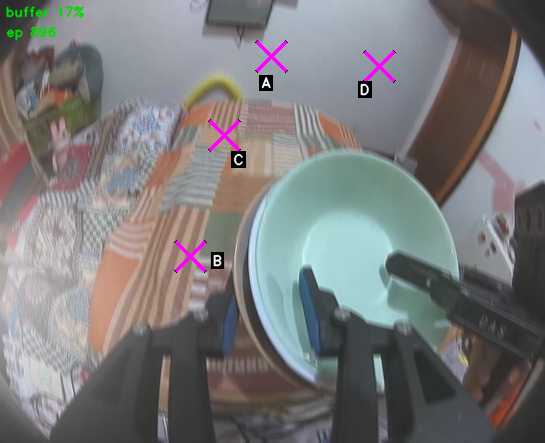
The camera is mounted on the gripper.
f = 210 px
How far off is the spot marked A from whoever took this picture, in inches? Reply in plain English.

Its depth is about 45.1 inches.

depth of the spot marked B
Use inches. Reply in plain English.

Maybe 11.5 inches.

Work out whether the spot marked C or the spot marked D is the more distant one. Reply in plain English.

The spot marked D is deeper.

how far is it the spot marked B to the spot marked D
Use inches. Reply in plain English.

Straight line: 78.6 inches.

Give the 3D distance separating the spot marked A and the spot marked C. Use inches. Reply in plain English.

It comes to 40.3 inches.

